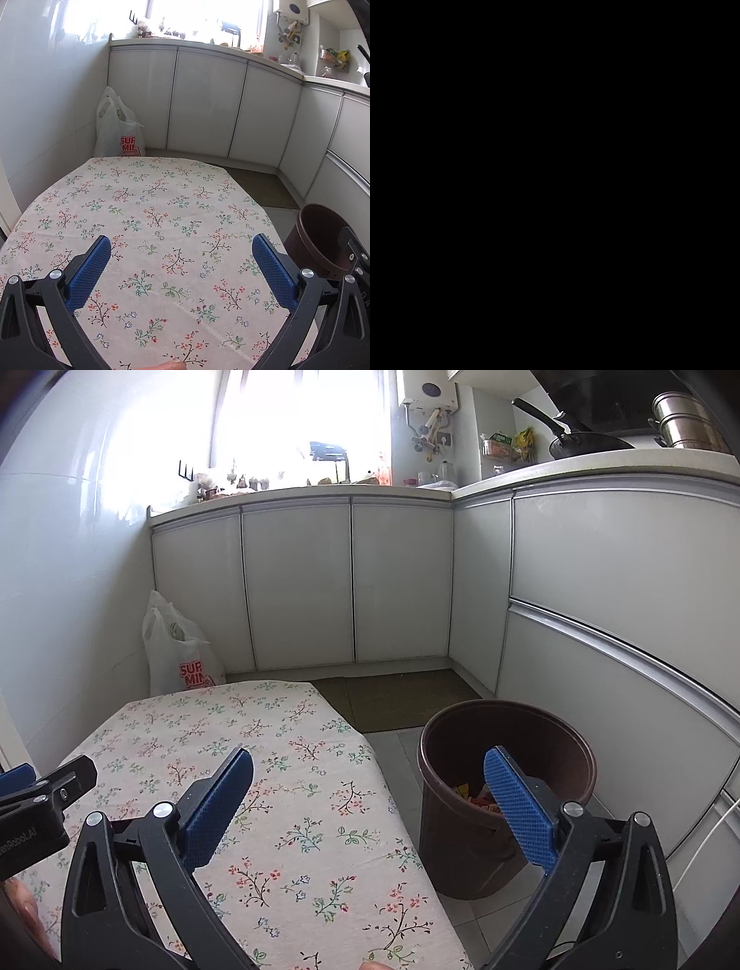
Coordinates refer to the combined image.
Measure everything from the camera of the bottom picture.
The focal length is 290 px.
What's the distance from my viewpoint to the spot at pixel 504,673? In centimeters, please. Somewhere near 78.9 centimeters.
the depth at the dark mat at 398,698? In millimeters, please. The camera is 1038 millimeters from the dark mat at 398,698.
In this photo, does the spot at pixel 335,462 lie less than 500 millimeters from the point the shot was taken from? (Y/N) N
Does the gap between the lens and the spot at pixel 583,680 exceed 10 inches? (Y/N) Y
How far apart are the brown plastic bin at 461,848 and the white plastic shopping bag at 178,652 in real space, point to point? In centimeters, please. ~95.9 centimeters
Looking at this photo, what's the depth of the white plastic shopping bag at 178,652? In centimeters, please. Maybe 80.7 centimeters.
